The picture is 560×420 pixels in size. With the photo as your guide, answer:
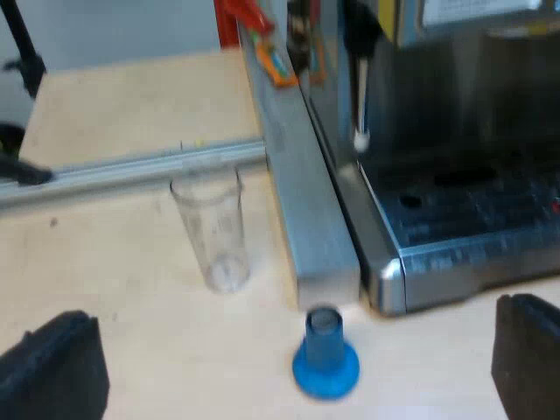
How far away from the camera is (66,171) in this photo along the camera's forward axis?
564mm

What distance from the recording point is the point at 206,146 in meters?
0.566

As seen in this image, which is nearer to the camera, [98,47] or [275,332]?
[275,332]

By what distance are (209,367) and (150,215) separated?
0.189 metres

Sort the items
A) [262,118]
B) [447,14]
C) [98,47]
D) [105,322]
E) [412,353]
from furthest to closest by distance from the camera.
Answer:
[98,47] > [262,118] > [105,322] > [412,353] > [447,14]

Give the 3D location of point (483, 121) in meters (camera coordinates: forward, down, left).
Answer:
(0.484, -0.092, -0.178)

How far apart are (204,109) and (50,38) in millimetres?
675

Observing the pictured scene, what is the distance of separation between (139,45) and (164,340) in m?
0.911

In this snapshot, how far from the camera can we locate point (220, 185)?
0.425m

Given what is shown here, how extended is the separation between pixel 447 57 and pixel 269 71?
23.5cm

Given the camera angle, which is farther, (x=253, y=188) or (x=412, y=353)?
(x=253, y=188)

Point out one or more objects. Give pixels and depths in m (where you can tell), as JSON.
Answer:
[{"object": "blue tamper", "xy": [325, 358], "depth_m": 0.378}, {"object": "clear measuring glass", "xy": [213, 230]}, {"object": "grey metal beam", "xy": [302, 175], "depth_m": 0.490}, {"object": "aluminium rail", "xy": [131, 166], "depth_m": 0.558}]

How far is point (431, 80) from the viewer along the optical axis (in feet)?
1.465

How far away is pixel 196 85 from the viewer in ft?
2.312

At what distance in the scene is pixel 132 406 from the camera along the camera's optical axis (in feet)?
1.318

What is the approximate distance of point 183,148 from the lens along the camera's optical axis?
56.9 centimetres

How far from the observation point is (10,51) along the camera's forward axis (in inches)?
48.42

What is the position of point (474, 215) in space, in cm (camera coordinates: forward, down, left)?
(43.3, -0.6, -15.2)
